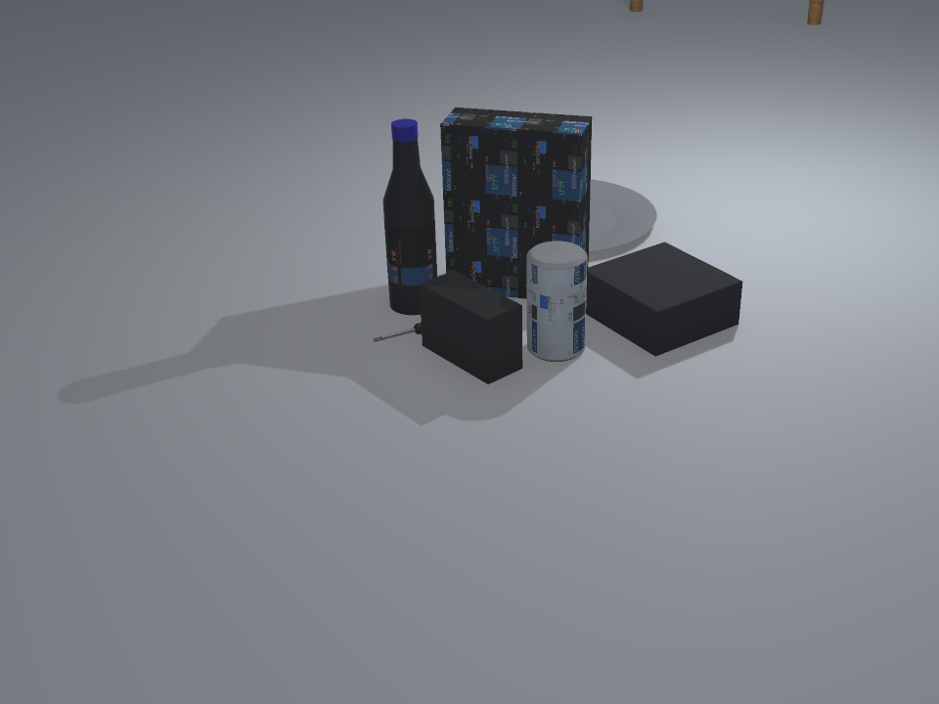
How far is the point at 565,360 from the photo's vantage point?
1371 mm

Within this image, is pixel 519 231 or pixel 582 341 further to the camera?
pixel 519 231

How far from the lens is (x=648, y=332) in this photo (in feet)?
4.506

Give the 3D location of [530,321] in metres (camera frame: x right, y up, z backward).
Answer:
(0.068, 0.034, -1.364)

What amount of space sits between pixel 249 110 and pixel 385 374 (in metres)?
0.965

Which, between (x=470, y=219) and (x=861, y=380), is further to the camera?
(x=470, y=219)

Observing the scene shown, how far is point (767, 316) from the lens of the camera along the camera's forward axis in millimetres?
1453

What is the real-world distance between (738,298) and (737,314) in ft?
0.067

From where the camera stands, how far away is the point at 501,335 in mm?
1318

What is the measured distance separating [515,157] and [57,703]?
78.0 centimetres

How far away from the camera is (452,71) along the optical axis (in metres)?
2.324

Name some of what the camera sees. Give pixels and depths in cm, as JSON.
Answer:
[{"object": "box", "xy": [662, 297], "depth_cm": 137.7}]

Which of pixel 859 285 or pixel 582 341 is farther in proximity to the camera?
pixel 859 285

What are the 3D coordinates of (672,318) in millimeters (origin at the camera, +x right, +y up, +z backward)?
(226, 38, -1366)

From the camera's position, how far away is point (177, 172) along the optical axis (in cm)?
190.9

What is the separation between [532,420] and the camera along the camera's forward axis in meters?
1.270

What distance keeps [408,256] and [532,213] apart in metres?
0.155

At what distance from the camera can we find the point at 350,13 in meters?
2.721
